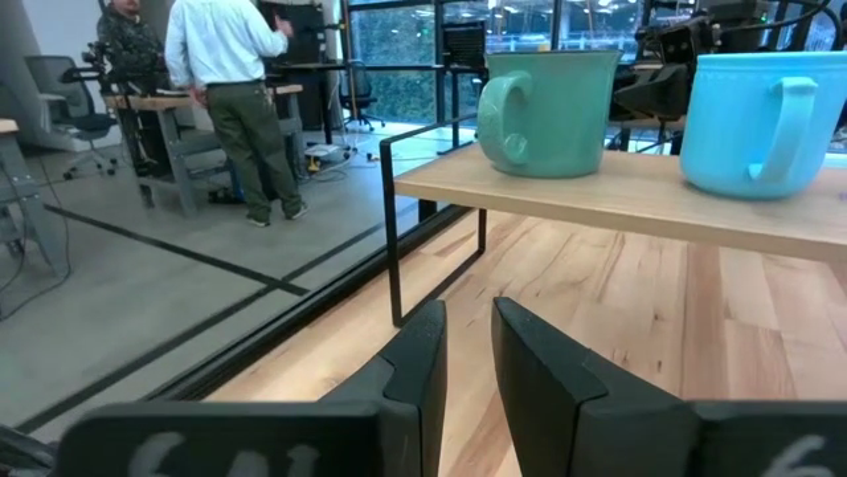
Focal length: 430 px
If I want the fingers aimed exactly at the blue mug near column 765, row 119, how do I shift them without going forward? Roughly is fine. right: 8 inches, up: 1 inch
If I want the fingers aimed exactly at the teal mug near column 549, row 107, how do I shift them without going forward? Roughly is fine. right: 3 inches, up: 2 inches
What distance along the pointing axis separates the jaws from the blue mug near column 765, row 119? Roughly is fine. 7 inches
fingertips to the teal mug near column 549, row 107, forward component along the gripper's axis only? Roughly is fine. 10 inches
